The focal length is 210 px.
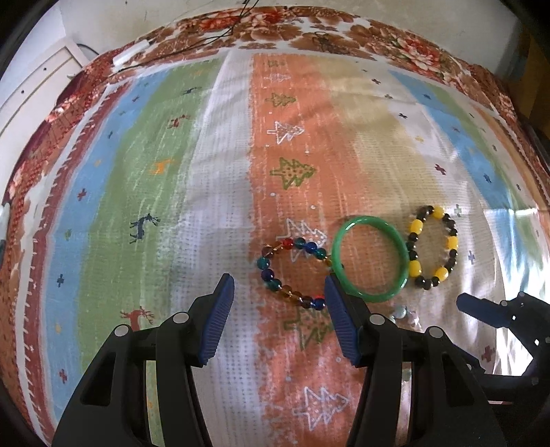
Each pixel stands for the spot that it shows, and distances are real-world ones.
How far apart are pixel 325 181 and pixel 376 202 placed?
0.053 meters

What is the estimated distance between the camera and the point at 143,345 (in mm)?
61

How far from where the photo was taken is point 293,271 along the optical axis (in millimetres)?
159

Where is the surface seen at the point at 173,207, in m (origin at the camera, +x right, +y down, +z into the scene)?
(-0.097, -0.018, 0.178)

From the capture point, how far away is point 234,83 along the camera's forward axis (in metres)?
0.275

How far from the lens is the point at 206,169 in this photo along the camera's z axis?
19.9cm

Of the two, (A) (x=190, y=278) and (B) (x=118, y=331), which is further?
(A) (x=190, y=278)

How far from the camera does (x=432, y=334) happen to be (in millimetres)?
60

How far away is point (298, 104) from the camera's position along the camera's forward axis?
0.250m

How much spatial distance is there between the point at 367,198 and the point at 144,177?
23.2 centimetres

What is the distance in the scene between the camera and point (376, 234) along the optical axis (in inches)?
6.82

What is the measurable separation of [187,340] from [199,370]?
8.2 cm

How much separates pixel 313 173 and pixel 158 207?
15.2 centimetres

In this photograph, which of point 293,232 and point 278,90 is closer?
point 293,232

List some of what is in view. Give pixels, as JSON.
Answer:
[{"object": "multicoloured bead bracelet", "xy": [292, 272]}]

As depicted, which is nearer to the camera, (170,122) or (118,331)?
(118,331)

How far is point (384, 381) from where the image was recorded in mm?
44

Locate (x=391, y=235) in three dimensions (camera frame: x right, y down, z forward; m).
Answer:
(0.101, 0.007, 0.170)
